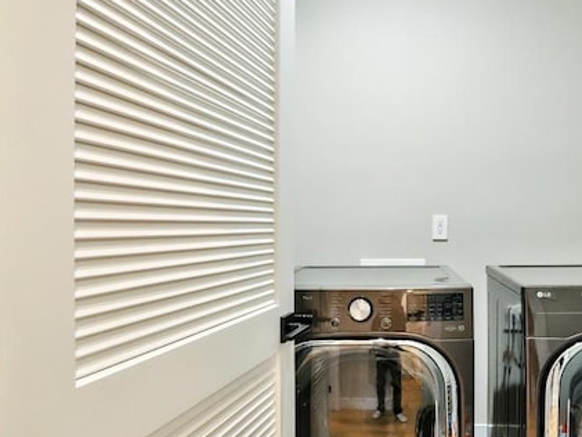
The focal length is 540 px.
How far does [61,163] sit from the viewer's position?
0.58 m

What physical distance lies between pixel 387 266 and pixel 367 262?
0.32 ft

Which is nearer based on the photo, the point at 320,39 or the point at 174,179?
the point at 174,179

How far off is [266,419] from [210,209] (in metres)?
0.54

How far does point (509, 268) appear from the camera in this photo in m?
2.01

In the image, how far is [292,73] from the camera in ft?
4.62

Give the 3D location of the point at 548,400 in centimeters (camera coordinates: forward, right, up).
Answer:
(146, 72, -51)

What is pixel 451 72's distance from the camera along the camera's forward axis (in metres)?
2.37

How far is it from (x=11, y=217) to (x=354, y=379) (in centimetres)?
141

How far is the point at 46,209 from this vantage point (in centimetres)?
55

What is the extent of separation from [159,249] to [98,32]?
0.96ft

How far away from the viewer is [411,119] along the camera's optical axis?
2386 mm

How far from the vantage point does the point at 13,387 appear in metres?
0.51

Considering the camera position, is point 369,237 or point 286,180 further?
point 369,237

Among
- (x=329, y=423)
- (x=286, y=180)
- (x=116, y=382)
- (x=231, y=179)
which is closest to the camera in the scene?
(x=116, y=382)

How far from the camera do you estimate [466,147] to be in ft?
7.73

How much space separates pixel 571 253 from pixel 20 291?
2.32 m

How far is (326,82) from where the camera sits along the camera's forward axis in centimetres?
242

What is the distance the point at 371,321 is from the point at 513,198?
1.11 metres

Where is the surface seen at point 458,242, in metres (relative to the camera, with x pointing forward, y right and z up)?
(2.35, 0.74, -0.11)

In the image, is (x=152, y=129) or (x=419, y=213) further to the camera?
(x=419, y=213)

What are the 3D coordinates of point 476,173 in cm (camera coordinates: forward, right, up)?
(235, 82, 20)

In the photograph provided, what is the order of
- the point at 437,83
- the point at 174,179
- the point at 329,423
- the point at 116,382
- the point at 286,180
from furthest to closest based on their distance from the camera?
the point at 437,83 > the point at 329,423 > the point at 286,180 > the point at 174,179 > the point at 116,382
